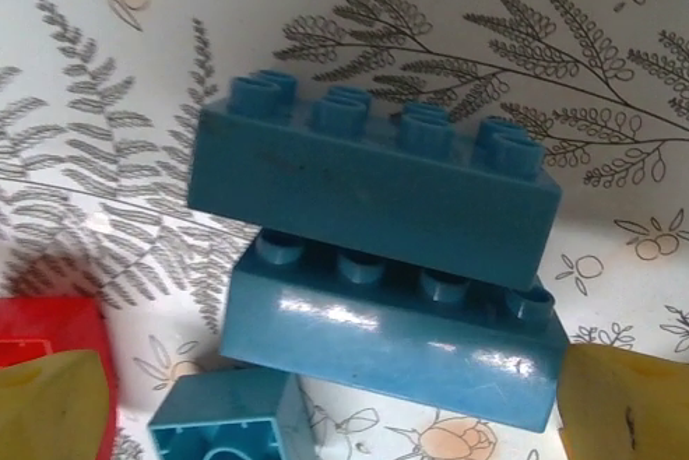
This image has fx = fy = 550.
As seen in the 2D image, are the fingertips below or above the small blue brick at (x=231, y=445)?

The fingertips appear above the small blue brick at (x=231, y=445) in the 2D image.

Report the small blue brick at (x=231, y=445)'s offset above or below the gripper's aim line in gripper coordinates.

It's 4.0 cm down in the gripper's frame.

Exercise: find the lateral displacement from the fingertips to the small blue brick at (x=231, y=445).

2.3 cm to the left, roughly.

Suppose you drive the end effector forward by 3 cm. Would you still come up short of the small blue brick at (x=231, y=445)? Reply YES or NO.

NO

